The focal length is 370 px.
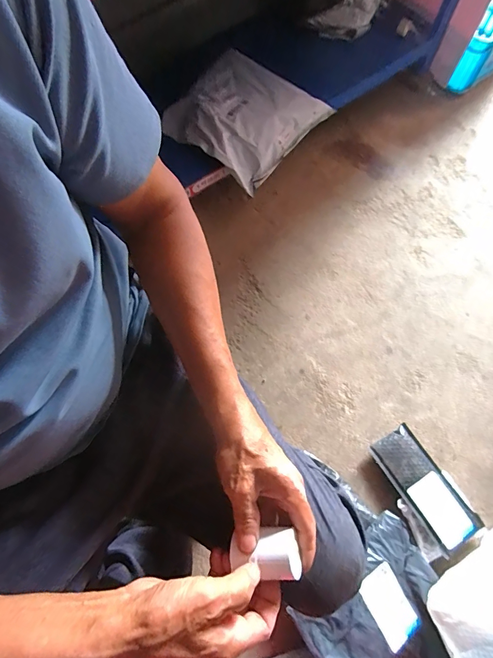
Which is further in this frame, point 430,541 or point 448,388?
point 448,388

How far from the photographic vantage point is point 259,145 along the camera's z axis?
3.216ft

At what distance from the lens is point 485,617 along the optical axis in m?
0.637

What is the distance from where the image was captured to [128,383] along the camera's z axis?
43.6 cm

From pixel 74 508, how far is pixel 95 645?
0.497 ft

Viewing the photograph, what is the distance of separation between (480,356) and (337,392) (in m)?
0.381

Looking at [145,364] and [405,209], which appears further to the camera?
[405,209]

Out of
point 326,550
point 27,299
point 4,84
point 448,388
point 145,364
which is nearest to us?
point 4,84

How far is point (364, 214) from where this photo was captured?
1.106m

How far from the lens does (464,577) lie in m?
0.688

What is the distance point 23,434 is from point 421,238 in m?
1.106

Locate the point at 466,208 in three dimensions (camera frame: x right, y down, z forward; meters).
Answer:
(0.674, -0.368, 1.128)

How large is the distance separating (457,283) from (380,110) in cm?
72.4

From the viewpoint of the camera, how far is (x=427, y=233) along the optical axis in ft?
3.596

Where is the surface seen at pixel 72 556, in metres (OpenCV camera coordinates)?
(-0.173, 0.226, 0.366)

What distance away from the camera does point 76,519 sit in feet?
1.263

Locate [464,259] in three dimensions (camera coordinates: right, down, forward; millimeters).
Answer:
(621, -197, 1049)

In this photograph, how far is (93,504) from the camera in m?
0.390

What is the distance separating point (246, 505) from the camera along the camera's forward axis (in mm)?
336

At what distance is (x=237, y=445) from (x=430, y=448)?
681mm

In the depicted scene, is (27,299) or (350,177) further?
(350,177)

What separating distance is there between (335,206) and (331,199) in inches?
1.85

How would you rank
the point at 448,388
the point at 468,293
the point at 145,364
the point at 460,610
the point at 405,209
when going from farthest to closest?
1. the point at 405,209
2. the point at 468,293
3. the point at 448,388
4. the point at 460,610
5. the point at 145,364
